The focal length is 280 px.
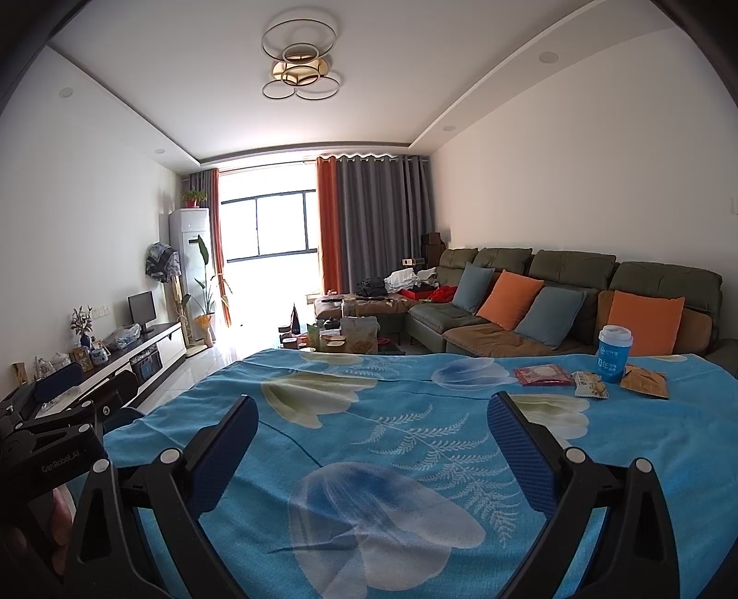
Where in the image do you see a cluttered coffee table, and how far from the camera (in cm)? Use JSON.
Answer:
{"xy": [342, 339], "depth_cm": 124.3}

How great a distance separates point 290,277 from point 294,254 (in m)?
0.345

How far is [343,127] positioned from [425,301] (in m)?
2.211

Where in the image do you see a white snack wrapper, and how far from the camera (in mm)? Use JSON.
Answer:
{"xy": [591, 385], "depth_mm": 283}

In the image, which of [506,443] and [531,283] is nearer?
[506,443]

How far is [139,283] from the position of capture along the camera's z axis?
90.92 inches

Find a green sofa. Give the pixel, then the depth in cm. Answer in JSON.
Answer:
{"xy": [588, 325], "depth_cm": 121.5}

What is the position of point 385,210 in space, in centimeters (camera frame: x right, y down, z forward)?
(17.8, -148.1, 372.1)

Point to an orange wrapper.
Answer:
[645, 381]

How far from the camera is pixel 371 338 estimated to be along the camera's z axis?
4.192ft

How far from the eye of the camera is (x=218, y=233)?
3378 millimetres

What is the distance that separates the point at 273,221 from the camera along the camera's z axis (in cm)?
375.9

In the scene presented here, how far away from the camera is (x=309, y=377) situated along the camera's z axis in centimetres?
40.3

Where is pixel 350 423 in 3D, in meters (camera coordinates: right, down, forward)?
(-0.024, 0.111, 0.287)

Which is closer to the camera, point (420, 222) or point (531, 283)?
point (531, 283)

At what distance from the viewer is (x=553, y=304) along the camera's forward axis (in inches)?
54.36

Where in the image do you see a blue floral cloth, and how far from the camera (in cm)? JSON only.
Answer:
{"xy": [369, 438], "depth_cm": 26.1}

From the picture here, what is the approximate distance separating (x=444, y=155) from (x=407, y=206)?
0.916 metres

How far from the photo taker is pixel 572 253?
1.429 m

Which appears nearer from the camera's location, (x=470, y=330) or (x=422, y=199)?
(x=470, y=330)

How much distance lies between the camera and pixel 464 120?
2398 millimetres

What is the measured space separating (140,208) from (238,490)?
139.03 inches

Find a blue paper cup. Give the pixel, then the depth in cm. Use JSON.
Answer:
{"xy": [615, 354], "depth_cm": 28.3}
